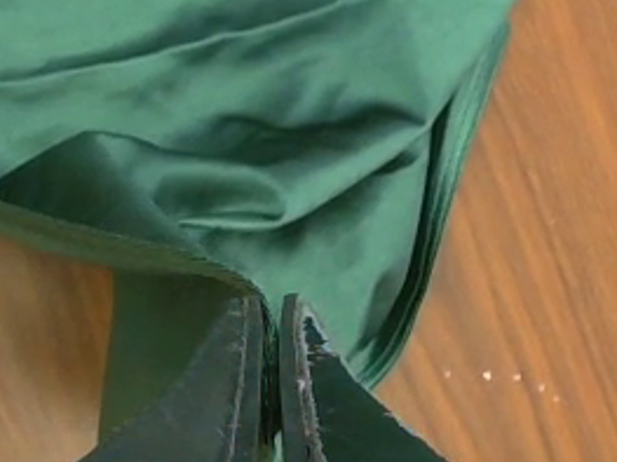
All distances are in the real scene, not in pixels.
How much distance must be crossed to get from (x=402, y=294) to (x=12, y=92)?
0.544ft

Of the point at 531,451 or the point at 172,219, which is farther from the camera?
the point at 531,451

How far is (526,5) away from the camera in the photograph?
1.309 feet

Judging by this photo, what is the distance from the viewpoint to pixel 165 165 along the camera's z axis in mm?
324

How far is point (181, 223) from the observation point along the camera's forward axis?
1.063ft

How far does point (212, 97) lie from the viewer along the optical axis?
345mm

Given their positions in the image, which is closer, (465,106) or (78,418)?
(78,418)

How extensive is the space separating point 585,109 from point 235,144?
0.16m

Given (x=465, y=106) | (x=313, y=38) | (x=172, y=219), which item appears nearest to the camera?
(x=172, y=219)

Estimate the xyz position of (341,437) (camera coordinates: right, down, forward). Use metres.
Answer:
(0.003, 0.020, 0.090)

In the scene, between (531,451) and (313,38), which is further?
(531,451)

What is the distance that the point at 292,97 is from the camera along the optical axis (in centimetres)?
35.0

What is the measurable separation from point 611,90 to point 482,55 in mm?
70

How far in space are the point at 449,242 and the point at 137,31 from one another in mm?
151

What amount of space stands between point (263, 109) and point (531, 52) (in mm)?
127

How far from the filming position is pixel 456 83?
0.37 metres

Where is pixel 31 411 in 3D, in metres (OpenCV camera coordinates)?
(-0.098, 0.064, 0.323)

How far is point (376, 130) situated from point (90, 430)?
152mm

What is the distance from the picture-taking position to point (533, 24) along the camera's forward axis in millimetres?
400

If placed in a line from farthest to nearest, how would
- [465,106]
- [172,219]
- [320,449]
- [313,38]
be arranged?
1. [465,106]
2. [313,38]
3. [172,219]
4. [320,449]

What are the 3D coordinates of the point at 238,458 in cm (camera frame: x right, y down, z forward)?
(-0.7, 2.1, 8.5)

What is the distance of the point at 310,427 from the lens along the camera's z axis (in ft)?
0.30

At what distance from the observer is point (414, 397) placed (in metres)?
0.37
